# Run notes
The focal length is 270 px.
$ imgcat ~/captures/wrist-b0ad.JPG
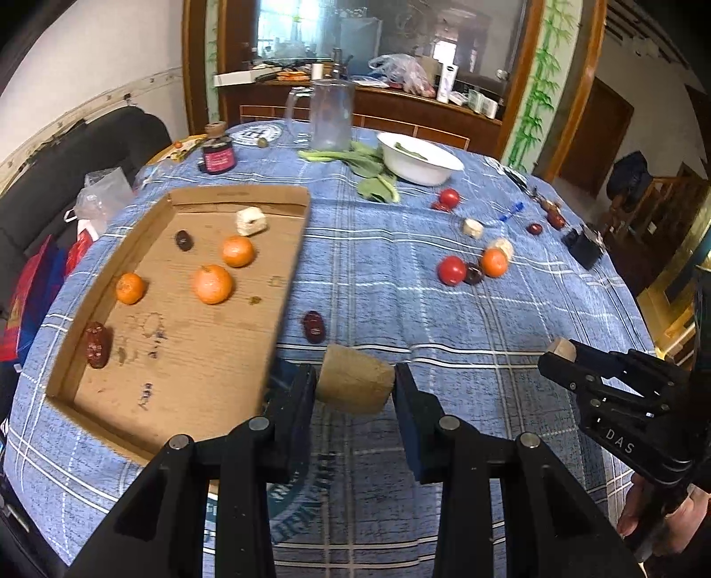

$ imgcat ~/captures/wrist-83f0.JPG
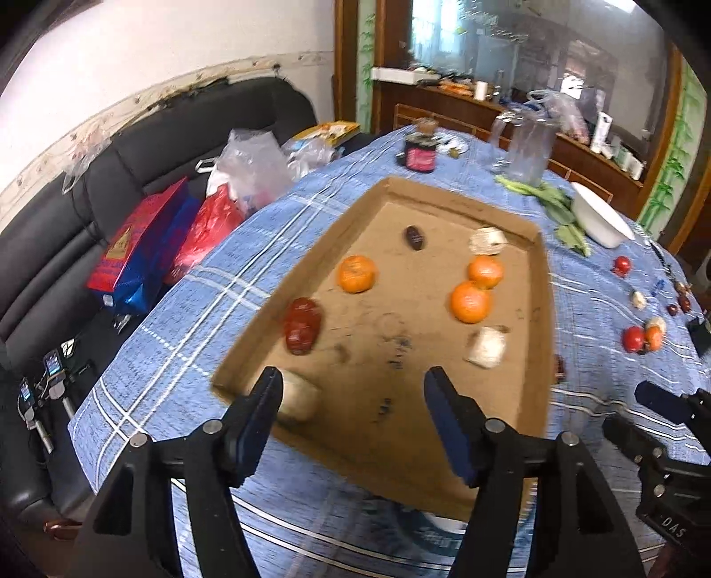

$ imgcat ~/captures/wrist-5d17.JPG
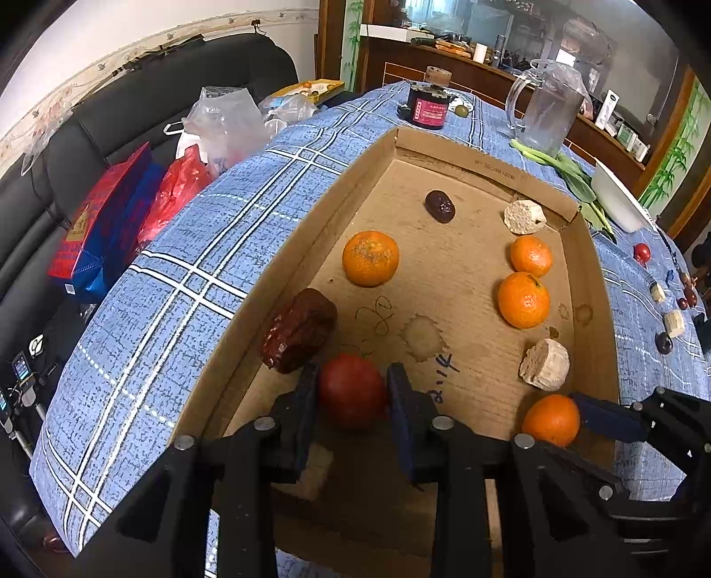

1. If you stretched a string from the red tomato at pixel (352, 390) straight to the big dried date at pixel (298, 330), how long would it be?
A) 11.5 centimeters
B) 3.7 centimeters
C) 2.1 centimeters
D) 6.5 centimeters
B
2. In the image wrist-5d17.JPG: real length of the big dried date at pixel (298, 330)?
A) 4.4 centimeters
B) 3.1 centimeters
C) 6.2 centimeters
A
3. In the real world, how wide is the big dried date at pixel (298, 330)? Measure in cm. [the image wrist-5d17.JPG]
2.7 centimeters.
